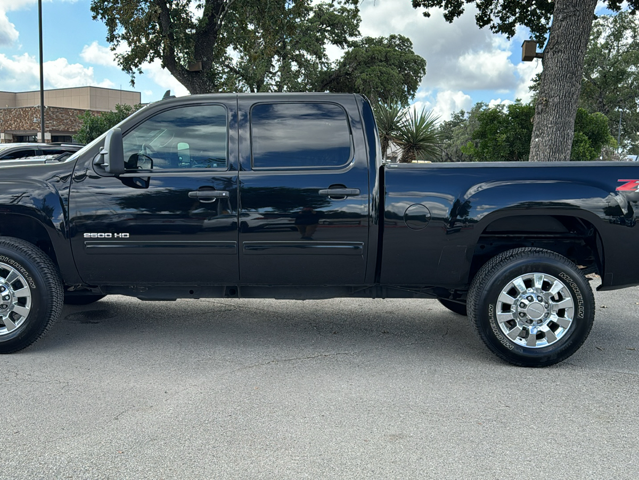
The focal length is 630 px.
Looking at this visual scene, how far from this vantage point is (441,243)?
4.71m

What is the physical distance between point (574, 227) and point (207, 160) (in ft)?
9.63

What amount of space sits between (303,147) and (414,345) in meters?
1.89

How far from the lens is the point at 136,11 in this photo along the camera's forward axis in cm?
1828

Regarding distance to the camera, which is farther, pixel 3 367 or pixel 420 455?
pixel 3 367

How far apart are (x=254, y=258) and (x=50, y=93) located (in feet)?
214

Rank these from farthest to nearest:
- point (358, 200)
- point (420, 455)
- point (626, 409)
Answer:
point (358, 200)
point (626, 409)
point (420, 455)

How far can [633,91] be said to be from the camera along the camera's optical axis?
47.4m

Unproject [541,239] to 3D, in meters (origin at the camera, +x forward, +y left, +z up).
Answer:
(5.15, -1.79, 0.01)

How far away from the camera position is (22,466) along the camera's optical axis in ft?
9.95

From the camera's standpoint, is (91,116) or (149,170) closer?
(149,170)

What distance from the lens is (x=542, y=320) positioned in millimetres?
4729

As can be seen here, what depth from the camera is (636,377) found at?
181 inches

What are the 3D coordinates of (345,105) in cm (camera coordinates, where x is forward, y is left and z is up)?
(493, -21, 105)

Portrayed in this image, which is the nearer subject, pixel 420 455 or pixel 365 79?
pixel 420 455

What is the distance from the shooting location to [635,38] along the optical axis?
4757cm

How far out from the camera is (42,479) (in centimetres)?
292

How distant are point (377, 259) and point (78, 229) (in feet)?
7.56

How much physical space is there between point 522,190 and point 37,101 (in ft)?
209

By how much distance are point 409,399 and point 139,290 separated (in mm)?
2305

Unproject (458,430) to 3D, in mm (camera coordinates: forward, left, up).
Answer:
(3579, -782, -1073)

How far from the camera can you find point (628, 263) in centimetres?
479

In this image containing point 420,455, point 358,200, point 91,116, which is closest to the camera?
point 420,455
